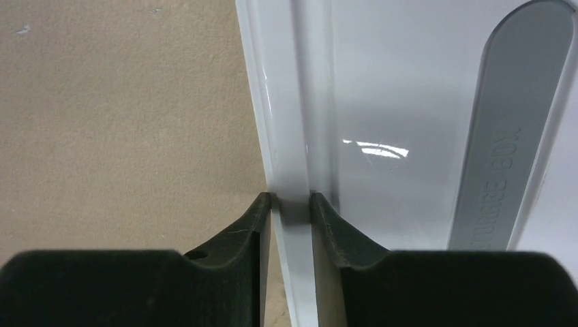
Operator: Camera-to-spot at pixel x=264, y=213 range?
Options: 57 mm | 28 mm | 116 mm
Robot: 116 mm
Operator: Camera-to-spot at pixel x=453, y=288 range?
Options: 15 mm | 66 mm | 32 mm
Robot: 32 mm
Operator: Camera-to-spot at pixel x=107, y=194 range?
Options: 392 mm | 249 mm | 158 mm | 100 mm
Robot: 158 mm
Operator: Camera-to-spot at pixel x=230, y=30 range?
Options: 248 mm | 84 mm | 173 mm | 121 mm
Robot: 121 mm
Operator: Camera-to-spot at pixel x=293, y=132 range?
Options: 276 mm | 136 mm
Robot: 136 mm
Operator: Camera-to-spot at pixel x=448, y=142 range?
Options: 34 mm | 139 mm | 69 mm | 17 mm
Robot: 139 mm
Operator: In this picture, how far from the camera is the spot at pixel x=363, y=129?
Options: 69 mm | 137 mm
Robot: 137 mm
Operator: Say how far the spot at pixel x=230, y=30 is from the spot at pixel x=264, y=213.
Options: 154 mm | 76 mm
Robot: 76 mm
